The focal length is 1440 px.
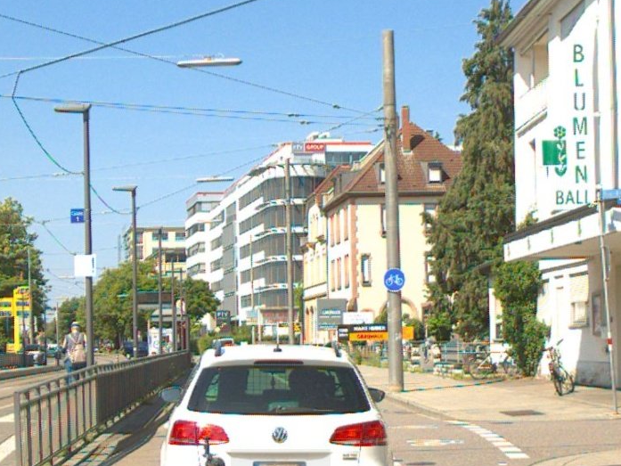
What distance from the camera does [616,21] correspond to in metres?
35.1

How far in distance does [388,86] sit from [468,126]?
28.2 m

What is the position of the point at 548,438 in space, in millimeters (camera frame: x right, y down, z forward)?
(3318, 2729, 20011)

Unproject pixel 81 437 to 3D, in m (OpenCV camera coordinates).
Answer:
(-2.96, 2.51, 18.38)

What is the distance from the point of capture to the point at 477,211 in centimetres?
6427

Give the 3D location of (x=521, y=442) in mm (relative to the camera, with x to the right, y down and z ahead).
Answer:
(2813, 2657, 19124)

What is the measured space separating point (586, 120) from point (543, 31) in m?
6.17

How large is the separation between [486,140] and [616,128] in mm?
30752

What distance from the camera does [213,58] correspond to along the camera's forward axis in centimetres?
3926

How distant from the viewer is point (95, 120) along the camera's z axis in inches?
876

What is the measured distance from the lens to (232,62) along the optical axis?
3882 cm

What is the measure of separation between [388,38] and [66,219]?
62.3 ft

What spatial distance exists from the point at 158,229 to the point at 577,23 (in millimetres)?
15001

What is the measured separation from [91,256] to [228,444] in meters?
12.2

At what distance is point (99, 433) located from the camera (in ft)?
67.6

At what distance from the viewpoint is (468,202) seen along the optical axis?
65502mm

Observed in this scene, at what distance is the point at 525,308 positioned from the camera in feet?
140

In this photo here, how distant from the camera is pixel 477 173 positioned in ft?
216
